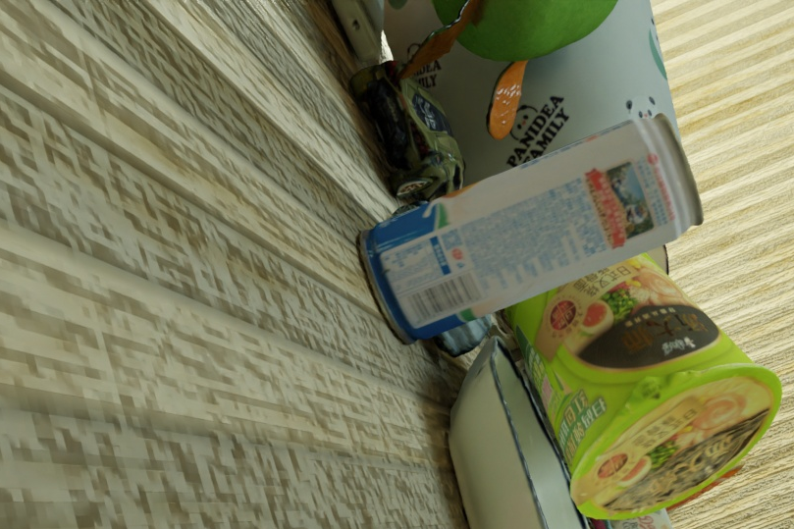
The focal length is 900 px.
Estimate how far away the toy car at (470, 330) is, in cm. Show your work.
Edge pixels: (392, 214), (479, 345)
Actual size: about 7.7 cm
Size in the image = sqrt((479 - 392)^2 + (345 - 214)^2) = 157 px
Distance = focal length * actual size / size in the image = 900 * 7.7 / 157 = 44.1 cm
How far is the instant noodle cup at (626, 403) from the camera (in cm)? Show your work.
Edge pixels: (612, 265), (698, 496)
Actual size: about 12.4 cm
Size in the image = sqrt((698 - 612)^2 + (496 - 265)^2) = 246 px
Distance = focal length * actual size / size in the image = 900 * 12.4 / 246 = 45.4 cm
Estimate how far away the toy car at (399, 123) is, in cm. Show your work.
Edge pixels: (381, 64), (437, 198)
Actual size: about 8.7 cm
Size in the image = sqrt((437 - 381)^2 + (198 - 64)^2) = 145 px
Distance = focal length * actual size / size in the image = 900 * 8.7 / 145 = 54.0 cm
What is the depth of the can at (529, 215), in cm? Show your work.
Edge pixels: (373, 291), (690, 165)
Actual size: about 14.2 cm
Size in the image = sqrt((690 - 373)^2 + (291 - 165)^2) = 341 px
Distance = focal length * actual size / size in the image = 900 * 14.2 / 341 = 37.5 cm
